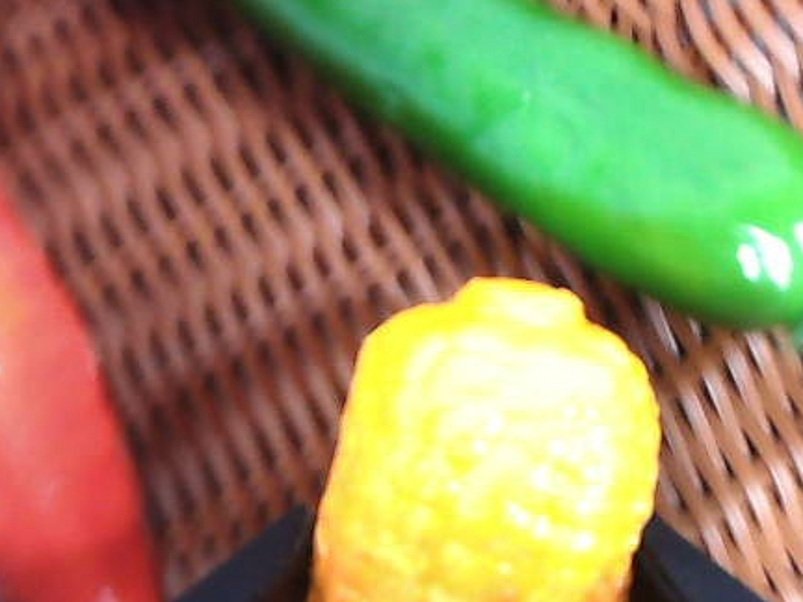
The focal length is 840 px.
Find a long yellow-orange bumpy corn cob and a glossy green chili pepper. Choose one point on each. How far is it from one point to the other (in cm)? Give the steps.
Long yellow-orange bumpy corn cob: at (480, 526), depth ≈ 8.5 cm
Glossy green chili pepper: at (545, 106), depth ≈ 12.2 cm
Gap in the image plane ≈ 5.3 cm
Depth gap = 12.2 - 8.5 = 3.7 cm
Straight-line distance = √(gap in the image plane² + depth gap²) = √(5.3² + 3.7²) = 6.5 cm
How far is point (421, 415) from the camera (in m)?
0.089
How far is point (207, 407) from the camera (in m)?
0.148
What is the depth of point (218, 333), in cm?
14.8
